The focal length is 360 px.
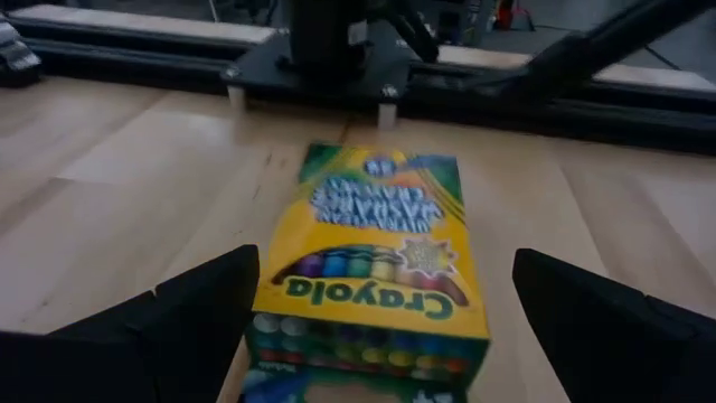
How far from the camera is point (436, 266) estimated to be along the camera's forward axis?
121 mm

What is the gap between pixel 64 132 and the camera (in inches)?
9.05

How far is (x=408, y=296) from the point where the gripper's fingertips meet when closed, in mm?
10

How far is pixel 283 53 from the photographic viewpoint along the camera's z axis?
0.915 feet

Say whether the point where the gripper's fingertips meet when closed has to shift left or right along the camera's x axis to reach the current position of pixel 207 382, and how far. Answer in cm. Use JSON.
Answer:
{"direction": "left", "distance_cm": 4.4}

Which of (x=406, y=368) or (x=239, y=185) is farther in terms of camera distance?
(x=239, y=185)

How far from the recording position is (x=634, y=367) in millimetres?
68

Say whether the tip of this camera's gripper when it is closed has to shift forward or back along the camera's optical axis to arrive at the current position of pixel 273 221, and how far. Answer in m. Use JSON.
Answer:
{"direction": "forward", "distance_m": 0.066}

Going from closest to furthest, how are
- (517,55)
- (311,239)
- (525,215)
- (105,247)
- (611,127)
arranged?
(311,239)
(105,247)
(525,215)
(611,127)
(517,55)

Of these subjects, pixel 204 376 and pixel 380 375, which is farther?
pixel 380 375

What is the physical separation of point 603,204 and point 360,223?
0.486 feet

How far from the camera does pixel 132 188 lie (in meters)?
0.190

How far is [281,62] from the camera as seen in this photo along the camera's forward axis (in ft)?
0.859

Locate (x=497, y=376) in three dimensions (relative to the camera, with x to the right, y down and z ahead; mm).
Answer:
(46, 58, 121)

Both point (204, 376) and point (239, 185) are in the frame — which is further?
point (239, 185)

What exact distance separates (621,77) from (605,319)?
36.9 centimetres

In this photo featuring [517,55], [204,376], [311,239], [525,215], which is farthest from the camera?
[517,55]

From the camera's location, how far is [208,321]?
77 mm

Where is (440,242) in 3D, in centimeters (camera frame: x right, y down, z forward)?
(2.9, 1.3, 13.1)

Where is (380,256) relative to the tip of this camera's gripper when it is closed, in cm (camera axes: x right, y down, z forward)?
(-0.3, -0.1, 1.4)

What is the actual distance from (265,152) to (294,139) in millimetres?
23

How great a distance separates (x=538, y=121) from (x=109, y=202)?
0.878 ft

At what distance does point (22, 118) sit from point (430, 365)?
0.300 metres

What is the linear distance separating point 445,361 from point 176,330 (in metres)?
0.075

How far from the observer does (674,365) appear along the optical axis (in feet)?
0.198

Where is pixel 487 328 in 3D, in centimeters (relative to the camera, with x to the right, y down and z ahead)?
(3.6, 3.5, 10.3)

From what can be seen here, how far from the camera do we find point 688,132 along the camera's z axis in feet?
0.793
